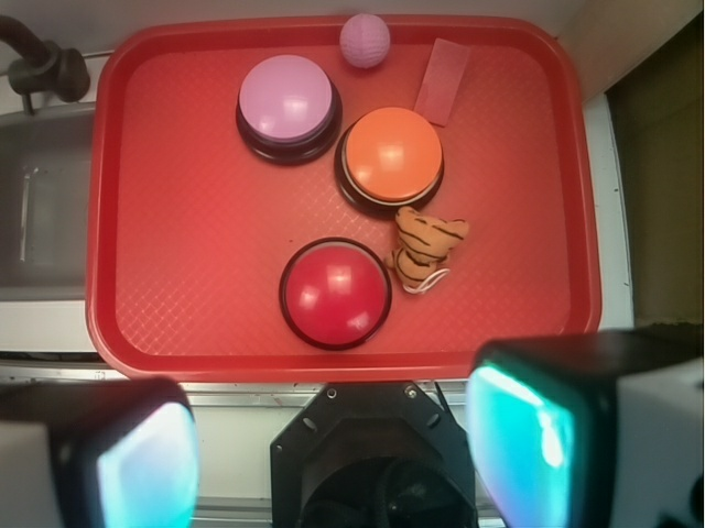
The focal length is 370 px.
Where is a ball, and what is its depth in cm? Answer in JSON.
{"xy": [364, 41], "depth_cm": 28.4}
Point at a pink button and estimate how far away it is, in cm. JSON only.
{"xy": [288, 101], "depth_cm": 28.6}
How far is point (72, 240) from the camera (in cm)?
32.3
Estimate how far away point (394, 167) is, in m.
0.28
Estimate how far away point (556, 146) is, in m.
0.32
